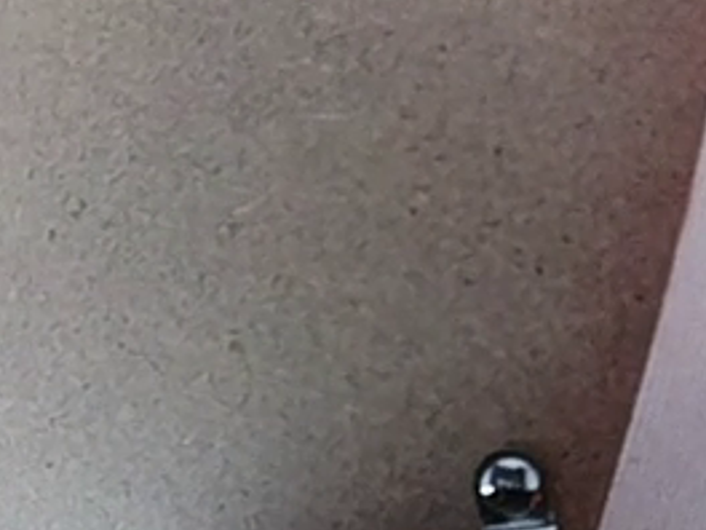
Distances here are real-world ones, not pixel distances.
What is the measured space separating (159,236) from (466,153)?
1.54 inches

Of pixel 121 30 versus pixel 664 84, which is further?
pixel 121 30

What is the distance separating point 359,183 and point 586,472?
4.1cm

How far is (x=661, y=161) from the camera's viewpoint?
0.301ft

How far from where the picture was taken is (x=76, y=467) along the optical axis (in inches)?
4.59

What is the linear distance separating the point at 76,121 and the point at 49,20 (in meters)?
0.015

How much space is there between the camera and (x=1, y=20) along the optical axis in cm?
12.0

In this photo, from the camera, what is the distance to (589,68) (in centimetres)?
9.4

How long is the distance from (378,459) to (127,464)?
0.111 ft

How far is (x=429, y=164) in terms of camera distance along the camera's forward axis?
101 mm

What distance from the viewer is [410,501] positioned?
0.334ft

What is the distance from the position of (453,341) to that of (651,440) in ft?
0.079

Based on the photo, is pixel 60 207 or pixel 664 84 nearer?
pixel 664 84

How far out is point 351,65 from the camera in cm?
10.3

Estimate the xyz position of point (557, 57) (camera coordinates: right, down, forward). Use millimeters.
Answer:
(22, -22, 95)

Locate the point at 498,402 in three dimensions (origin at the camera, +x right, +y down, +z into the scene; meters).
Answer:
(0.016, 0.015, 0.098)

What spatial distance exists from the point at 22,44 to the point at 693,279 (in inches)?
3.60

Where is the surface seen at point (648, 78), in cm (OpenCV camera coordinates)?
(3.1, -2.0, 9.2)

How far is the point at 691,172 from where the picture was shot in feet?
0.297

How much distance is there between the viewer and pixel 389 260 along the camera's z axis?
102mm

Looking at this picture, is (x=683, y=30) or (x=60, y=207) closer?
(x=683, y=30)
